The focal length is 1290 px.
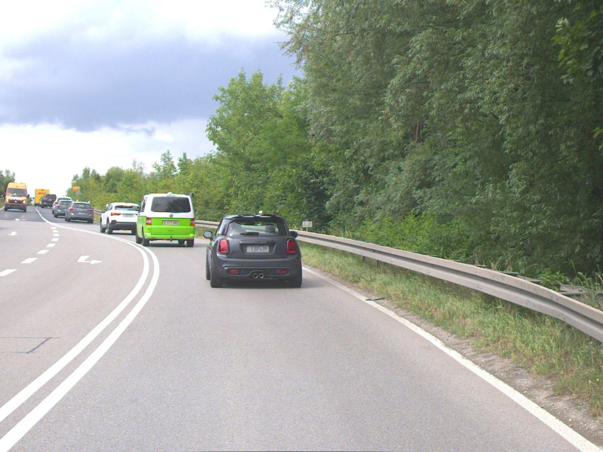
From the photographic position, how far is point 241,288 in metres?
24.6

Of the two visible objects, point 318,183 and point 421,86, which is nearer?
point 421,86

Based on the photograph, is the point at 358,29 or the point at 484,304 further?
the point at 358,29

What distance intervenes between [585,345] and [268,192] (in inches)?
1792

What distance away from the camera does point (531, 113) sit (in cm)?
1972

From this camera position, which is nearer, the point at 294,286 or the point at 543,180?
the point at 543,180

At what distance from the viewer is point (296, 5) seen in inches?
1076

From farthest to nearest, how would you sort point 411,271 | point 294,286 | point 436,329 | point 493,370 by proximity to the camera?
point 294,286 → point 411,271 → point 436,329 → point 493,370

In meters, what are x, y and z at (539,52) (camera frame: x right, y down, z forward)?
(3.57, -2.59, 19.42)

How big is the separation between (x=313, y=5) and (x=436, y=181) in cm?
1304

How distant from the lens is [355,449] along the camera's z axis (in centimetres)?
812

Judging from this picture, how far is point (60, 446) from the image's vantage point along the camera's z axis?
27.3 ft

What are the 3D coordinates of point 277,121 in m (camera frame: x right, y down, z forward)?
(-1.12, -4.80, 59.87)

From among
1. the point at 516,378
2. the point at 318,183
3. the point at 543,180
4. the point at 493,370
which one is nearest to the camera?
the point at 516,378

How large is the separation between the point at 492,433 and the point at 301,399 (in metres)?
2.08

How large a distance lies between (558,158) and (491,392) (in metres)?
10.8

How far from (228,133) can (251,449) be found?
53.7 m

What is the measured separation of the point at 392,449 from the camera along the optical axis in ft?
26.8

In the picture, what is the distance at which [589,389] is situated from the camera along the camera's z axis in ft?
32.9

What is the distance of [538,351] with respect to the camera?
41.1 feet

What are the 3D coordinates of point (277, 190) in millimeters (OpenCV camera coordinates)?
(-1084, -1553, 57591)

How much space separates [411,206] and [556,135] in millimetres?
18855

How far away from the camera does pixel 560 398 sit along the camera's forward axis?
10170 millimetres
